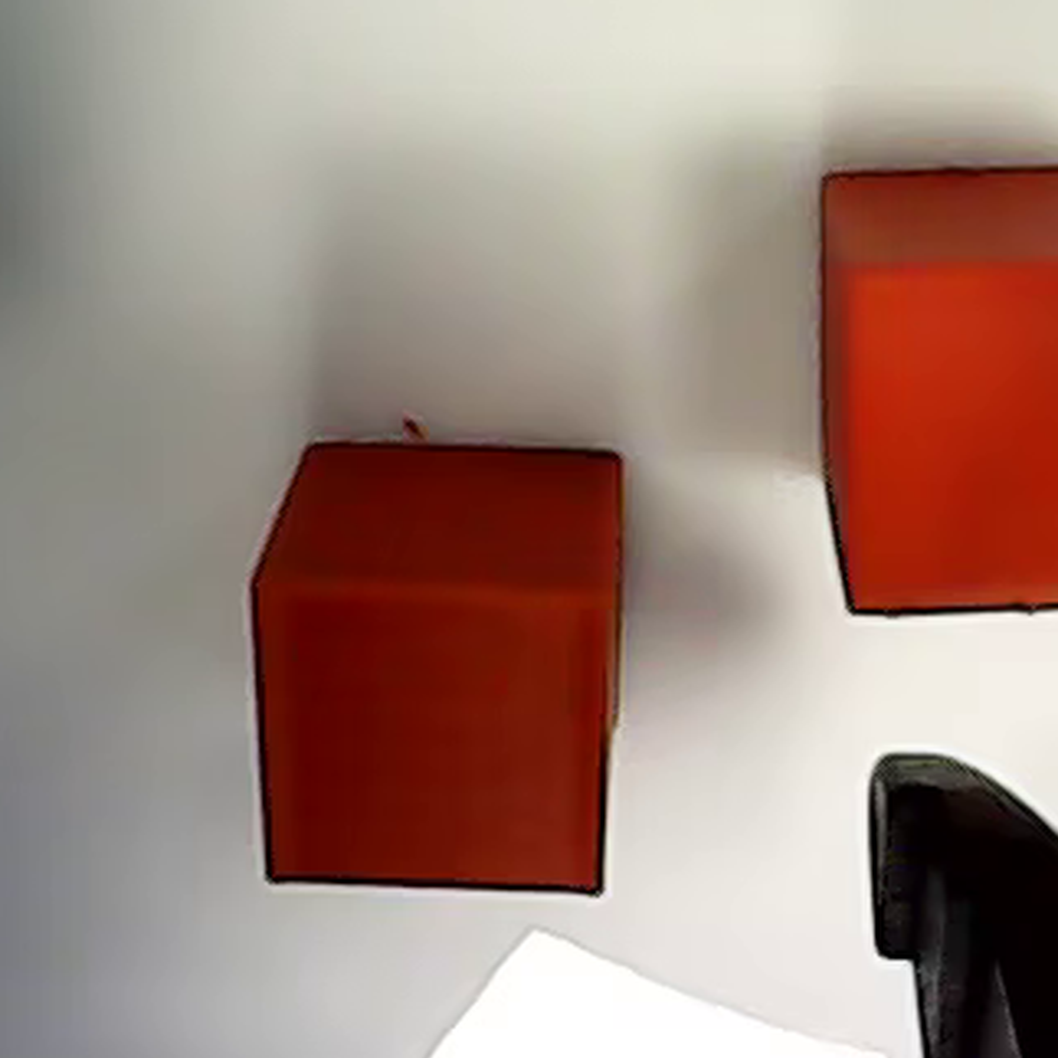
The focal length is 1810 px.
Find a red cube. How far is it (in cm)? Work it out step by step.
Pixel: (437, 584)
Edges: (257, 658), (617, 673)
Size in pixels = √((617 − 257)² + (673 − 658)²) = 360 px
Actual size ≈ 2.3 cm
Distance = focal length × actual size / size in pixels = 1810 × 2.3 / 360 = 11.6 cm
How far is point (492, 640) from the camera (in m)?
0.110
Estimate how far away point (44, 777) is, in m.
0.140
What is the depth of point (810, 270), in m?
0.127
